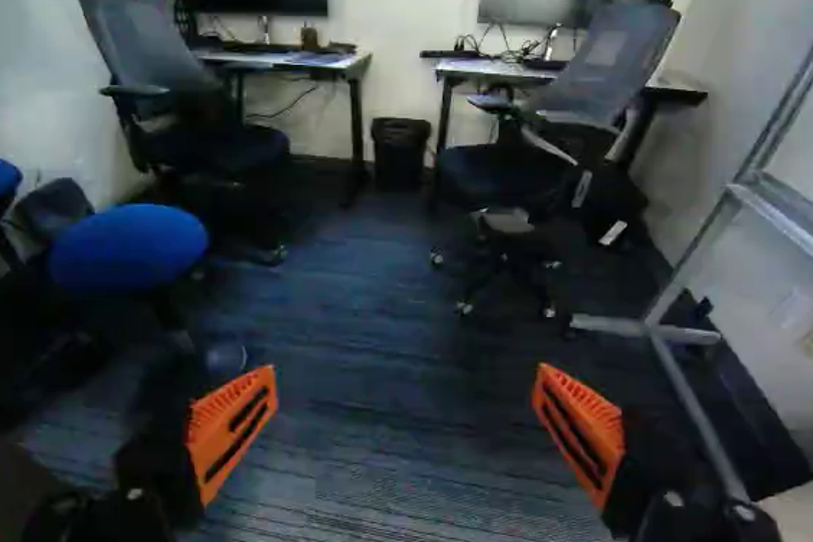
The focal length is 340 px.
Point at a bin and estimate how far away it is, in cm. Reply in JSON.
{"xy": [400, 153], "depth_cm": 218.2}
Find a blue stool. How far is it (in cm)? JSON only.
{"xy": [129, 247], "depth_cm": 76.0}
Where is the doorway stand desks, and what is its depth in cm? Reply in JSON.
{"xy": [299, 61], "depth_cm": 170.3}
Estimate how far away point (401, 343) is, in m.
1.307
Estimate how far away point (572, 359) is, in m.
1.269
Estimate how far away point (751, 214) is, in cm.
120.3
